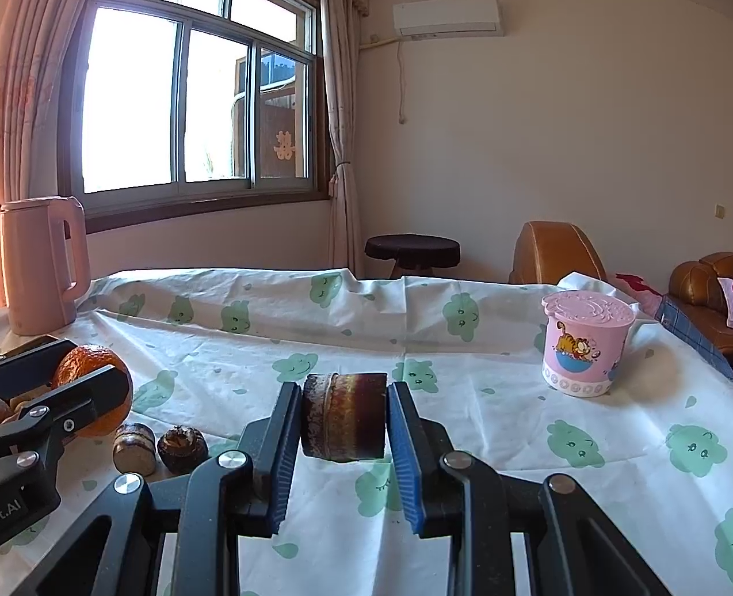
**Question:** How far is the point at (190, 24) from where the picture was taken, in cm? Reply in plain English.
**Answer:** The point at (190, 24) has a depth from the camera of 116.9 centimetres.

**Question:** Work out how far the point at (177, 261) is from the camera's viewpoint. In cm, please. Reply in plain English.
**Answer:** The camera is separated from the point at (177, 261) by 138.8 centimetres.

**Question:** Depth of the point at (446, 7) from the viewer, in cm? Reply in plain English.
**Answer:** The camera is separated from the point at (446, 7) by 181.6 centimetres.

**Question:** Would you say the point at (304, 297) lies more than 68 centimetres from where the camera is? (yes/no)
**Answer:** No

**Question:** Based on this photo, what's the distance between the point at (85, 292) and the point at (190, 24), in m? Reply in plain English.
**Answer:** Measured point to point, the point at (85, 292) and the point at (190, 24) are 1.570 metres apart.

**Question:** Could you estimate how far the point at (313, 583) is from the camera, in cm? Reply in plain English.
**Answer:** The z-distance from the camera to the point at (313, 583) is 13.3 centimetres.

